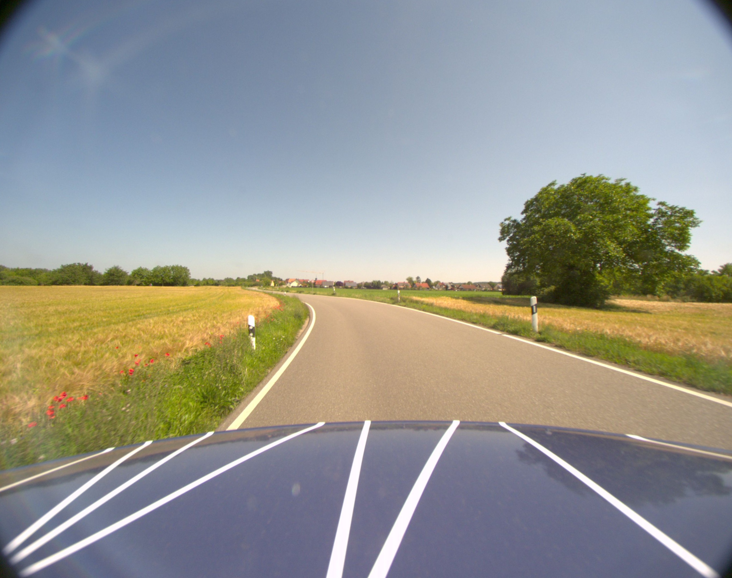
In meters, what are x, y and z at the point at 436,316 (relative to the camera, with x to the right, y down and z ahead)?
(3.35, 1.34, 12.52)

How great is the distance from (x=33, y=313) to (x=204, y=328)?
13405mm

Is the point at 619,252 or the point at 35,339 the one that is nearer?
the point at 35,339

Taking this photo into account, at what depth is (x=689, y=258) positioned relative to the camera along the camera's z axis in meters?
23.1

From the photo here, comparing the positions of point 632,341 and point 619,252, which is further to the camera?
point 619,252

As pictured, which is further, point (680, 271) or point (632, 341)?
point (680, 271)

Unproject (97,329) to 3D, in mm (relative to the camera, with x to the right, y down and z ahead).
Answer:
(-11052, 1660, 10843)

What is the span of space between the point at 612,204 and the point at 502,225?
1133 cm

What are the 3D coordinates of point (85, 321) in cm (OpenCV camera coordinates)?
(-1354, 160, 1271)

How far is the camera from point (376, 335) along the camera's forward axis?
863 centimetres

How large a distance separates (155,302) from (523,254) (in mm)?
40253

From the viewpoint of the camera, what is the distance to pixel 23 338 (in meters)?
9.02

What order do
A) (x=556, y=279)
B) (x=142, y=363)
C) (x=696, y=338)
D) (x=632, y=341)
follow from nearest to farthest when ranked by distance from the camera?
(x=142, y=363) → (x=632, y=341) → (x=696, y=338) → (x=556, y=279)

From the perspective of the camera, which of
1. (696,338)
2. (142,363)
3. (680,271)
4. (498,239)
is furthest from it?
(498,239)

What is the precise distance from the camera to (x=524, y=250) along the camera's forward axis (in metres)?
31.3

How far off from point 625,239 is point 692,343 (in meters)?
19.6

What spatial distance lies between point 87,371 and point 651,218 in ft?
131

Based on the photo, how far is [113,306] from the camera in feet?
69.8

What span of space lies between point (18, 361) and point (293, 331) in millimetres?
6252

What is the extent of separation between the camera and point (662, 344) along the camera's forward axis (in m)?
8.18

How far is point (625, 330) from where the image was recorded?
10760mm

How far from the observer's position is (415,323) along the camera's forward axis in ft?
35.1

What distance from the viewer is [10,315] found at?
46.6 ft
